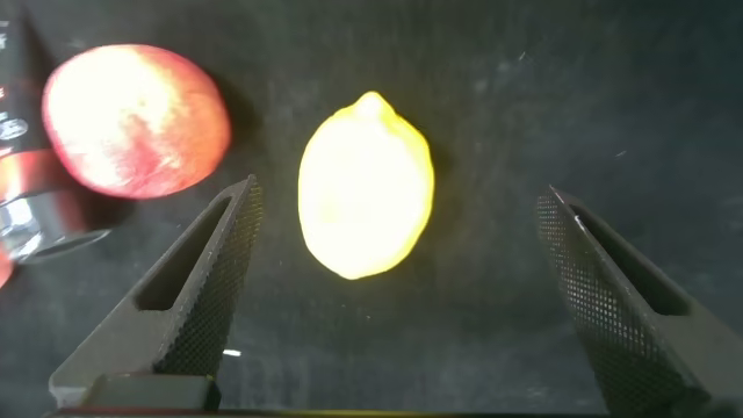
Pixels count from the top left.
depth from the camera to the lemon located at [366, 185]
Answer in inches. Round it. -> It's about 6 in away.
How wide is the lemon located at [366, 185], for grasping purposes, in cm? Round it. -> Around 7 cm across.
